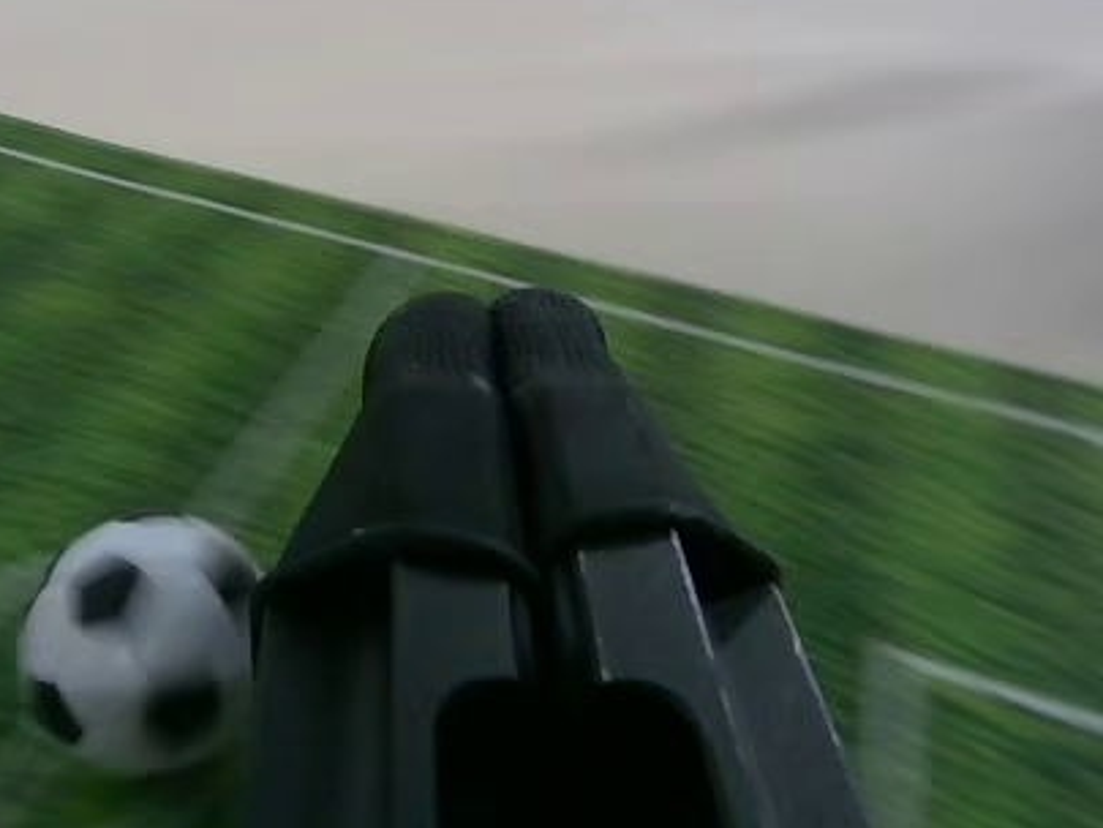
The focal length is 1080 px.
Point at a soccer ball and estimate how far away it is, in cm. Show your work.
Pixel: (137, 641)
Opposite edges: (124, 772), (146, 519)
Apparent size = sqrt((146 - 124)^2 + (772 - 519)^2) = 254 px
True size ≈ 2.3 cm
Depth = focal length * true size / apparent size = 1080 * 2.3 / 254 = 9.8 cm
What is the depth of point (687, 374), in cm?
15.7
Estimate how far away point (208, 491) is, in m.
0.136
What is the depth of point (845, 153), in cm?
22.2
